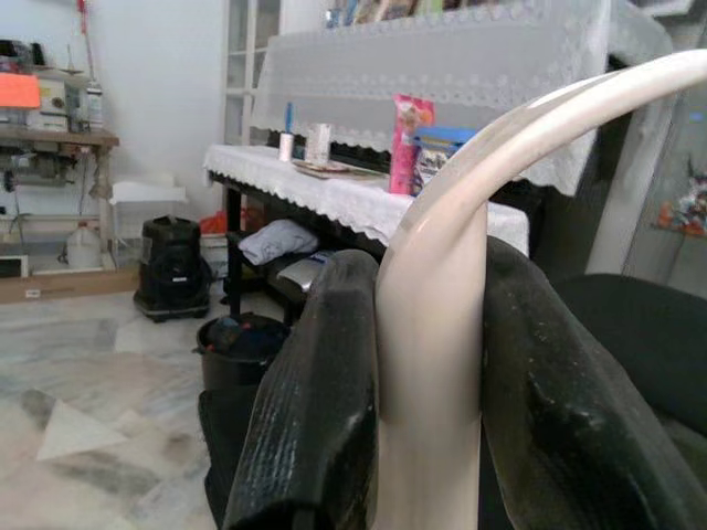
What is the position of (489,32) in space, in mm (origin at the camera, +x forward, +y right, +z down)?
(1095, 331, -548)

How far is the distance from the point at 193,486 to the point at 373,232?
75.1 cm

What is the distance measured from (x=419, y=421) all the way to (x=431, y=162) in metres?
0.963

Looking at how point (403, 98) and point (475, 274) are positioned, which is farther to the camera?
point (403, 98)

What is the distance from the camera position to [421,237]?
70 millimetres

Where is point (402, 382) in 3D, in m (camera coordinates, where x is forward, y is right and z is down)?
(0.079, 0.009, 0.022)

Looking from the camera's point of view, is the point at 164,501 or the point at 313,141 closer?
the point at 164,501

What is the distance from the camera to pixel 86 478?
3.465 ft

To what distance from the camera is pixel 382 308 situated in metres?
0.078

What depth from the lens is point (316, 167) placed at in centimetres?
131.5

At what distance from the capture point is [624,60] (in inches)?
39.42

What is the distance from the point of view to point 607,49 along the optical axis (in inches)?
35.99

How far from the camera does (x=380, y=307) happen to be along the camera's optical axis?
0.258 feet

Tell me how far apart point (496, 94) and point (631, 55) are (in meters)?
0.294

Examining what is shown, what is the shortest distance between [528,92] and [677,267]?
0.492m

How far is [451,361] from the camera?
76 mm

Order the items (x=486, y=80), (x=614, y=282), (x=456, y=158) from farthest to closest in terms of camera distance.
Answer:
(x=486, y=80) → (x=614, y=282) → (x=456, y=158)

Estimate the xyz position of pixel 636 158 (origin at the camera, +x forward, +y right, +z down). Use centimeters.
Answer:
(115.9, 73.2, -25.4)

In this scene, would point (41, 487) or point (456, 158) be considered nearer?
point (456, 158)

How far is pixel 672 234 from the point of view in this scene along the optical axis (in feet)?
3.051

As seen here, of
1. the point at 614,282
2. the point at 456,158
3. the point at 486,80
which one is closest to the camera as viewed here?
the point at 456,158
